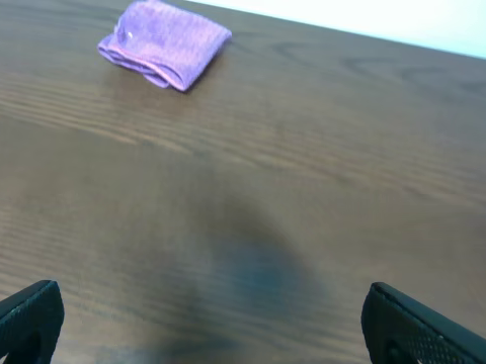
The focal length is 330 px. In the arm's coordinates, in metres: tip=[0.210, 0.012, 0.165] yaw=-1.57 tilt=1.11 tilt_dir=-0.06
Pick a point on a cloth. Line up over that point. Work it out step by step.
Cloth: at (165, 40)
Spot straight below the gripper: below the image
Gap right in the image ≈ -0.041 m
Gap up in the image ≈ 0.366 m
Image right, in the arm's axes = (cos(yaw), sin(yaw)) = (cos(-1.57), sin(-1.57)) = (0.001, -1.000)
Image up, in the arm's axes = (-sin(yaw), cos(yaw)) = (1.000, 0.001)
Move = gap right × image right + gap up × image up = -0.041 × (0.001, -1.000) + 0.366 × (1.000, 0.001) = (0.366, 0.041) m
Goal = tip + move = (0.210, 0.012) + (0.366, 0.041) = (0.576, 0.053) m
Distance to move = √(0.366² + 0.041²) = 0.368 m
Lined up already (within 0.02 m)? 0.368 ≥ 0.02, so no
